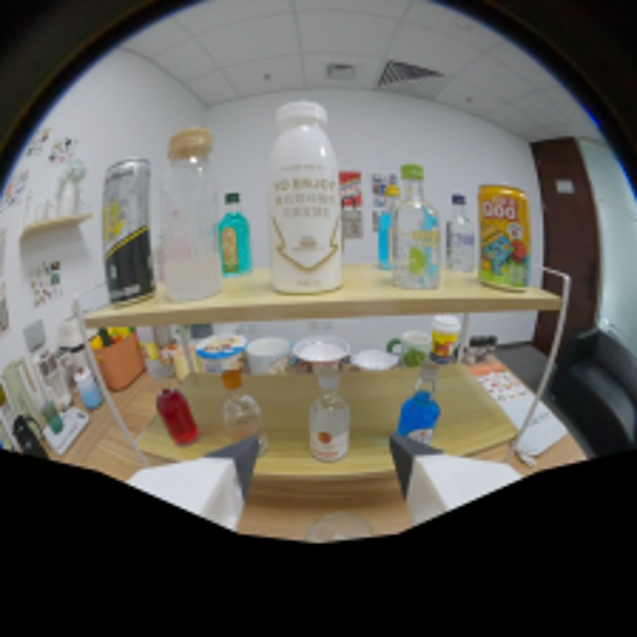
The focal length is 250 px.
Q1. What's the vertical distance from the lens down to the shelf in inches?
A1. 8.4 inches

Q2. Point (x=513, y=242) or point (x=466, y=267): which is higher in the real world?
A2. point (x=513, y=242)

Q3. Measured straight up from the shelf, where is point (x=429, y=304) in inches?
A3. 6.6 inches

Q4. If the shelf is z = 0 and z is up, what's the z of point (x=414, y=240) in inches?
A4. 8.2 inches

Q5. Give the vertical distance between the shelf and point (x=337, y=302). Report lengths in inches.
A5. 6.7 inches

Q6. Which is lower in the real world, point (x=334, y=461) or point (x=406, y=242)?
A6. point (x=334, y=461)

